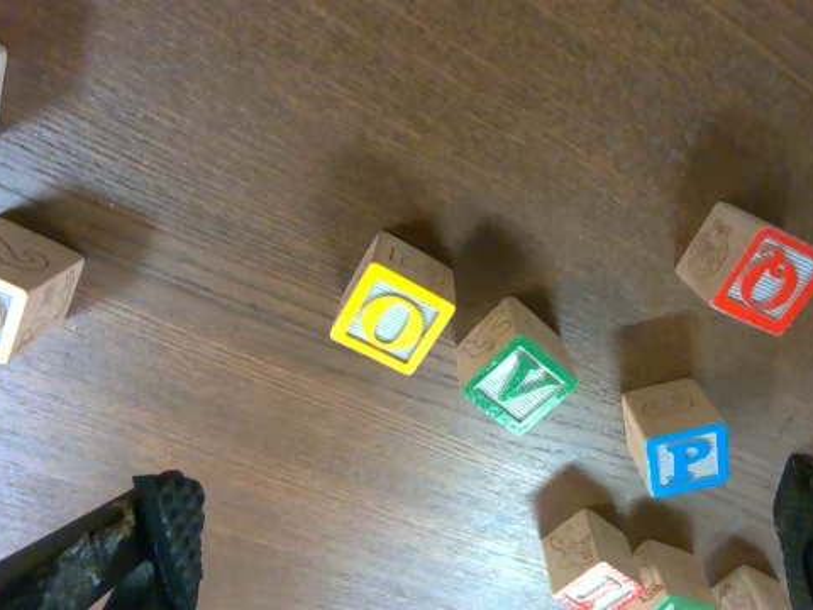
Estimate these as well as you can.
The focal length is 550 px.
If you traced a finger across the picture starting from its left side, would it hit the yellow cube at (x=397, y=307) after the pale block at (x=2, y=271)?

Yes.

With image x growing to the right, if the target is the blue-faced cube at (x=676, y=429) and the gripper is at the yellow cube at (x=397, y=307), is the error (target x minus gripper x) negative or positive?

Positive.

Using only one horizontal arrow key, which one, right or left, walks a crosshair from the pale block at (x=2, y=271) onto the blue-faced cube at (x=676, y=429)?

Right.

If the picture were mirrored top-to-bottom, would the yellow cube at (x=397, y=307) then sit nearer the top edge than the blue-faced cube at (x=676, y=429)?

No.

